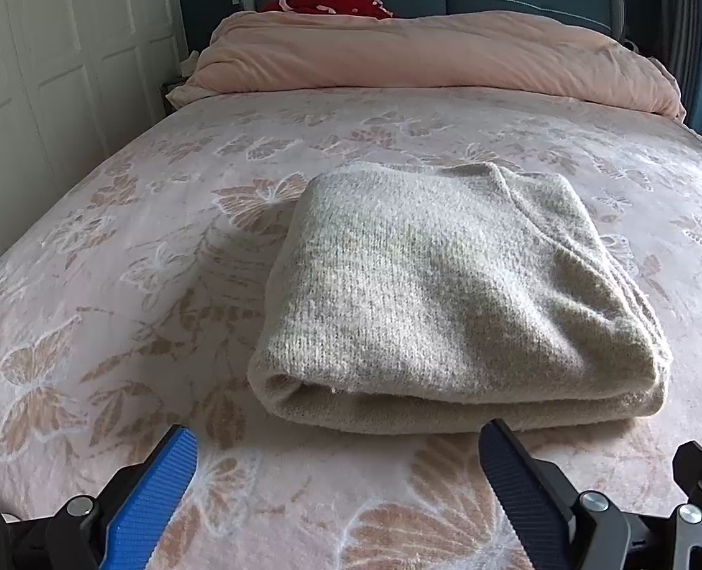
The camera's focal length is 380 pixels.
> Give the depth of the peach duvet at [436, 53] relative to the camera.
around 85.2 cm
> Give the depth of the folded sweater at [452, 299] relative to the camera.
around 18.6 cm
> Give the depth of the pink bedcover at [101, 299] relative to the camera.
around 28.0 cm
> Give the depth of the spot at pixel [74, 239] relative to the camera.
around 36.9 cm
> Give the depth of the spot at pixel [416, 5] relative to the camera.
around 140.0 cm
